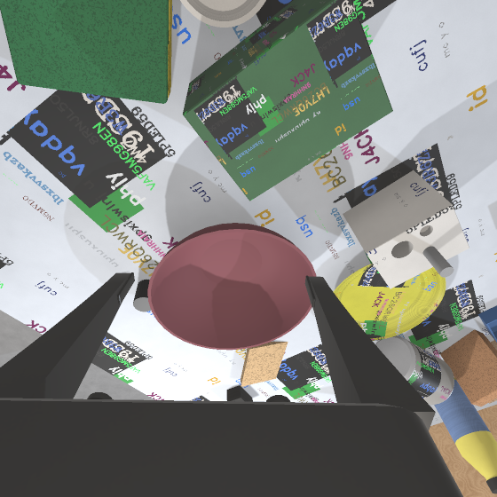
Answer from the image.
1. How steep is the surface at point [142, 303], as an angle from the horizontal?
Approximately 0°
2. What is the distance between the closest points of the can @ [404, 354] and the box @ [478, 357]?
Approximately 1.4 cm
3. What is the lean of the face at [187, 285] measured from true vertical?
Approximately 49°
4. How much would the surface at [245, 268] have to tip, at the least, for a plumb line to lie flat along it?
Approximately 90°
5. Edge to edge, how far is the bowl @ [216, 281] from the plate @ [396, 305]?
Approximately 5.5 cm
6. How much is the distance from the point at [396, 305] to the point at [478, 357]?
Approximately 16.8 cm
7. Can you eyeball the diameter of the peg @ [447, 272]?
Approximately 1.2 cm
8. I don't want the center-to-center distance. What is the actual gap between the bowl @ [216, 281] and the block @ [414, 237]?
Approximately 5.0 cm
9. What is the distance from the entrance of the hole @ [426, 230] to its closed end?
Approximately 0.6 cm
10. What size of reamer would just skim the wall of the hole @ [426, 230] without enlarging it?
Approximately 1.2 cm
